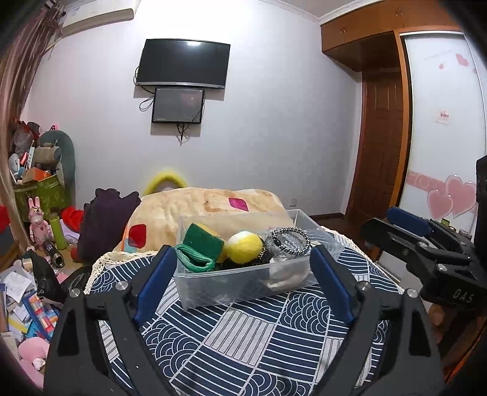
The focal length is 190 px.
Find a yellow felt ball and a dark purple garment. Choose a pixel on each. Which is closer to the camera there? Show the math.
Yellow felt ball: pixel (242, 248), depth ~ 23.4 cm
Dark purple garment: pixel (107, 215), depth ~ 58.9 cm
Depths: 23.4 < 58.9
Closer: yellow felt ball
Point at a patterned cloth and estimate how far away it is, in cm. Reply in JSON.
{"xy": [274, 345], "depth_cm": 18.0}
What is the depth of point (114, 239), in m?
0.555
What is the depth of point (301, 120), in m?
1.733
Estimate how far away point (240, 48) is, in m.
1.297
